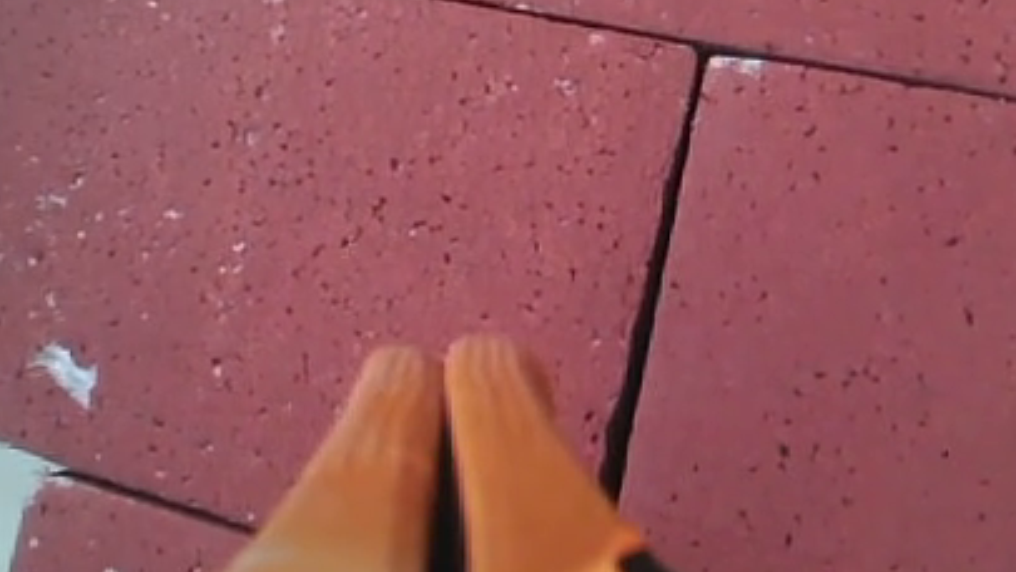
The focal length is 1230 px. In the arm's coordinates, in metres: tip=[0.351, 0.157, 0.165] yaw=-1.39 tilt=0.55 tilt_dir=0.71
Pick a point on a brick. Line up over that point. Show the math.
Brick: pixel (947, 447)
Spot straight below the gripper: (638, 342)
Error right in the image ≈ 0.058 m
Error up in the image ≈ -0.017 m
Image right, in the arm's axes = (cos(yaw), sin(yaw)) = (cos(-1.39), sin(-1.39)) = (0.180, -0.984)
Image up, in the arm's axes = (-sin(yaw), cos(yaw)) = (0.984, 0.180)
Move = error right * image right + error up * image up = 0.058 * (0.180, -0.984) + (-0.017) * (0.984, 0.180) = (-0.006, -0.060) m
Goal = tip + move = (0.351, 0.157) + (-0.006, -0.060) = (0.345, 0.097) m
Length of the move = sqrt((-0.006)^2 + (-0.060)^2) = 0.060 m
Lined up before moving (within 0.02 m)? 0.060 >= 0.02, so no
